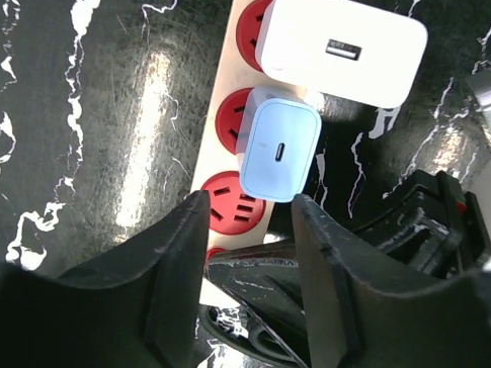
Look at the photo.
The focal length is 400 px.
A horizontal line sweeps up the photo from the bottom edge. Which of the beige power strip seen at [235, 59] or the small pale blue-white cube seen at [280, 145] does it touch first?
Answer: the small pale blue-white cube
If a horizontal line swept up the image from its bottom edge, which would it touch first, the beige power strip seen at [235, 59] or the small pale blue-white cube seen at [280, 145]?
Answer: the small pale blue-white cube
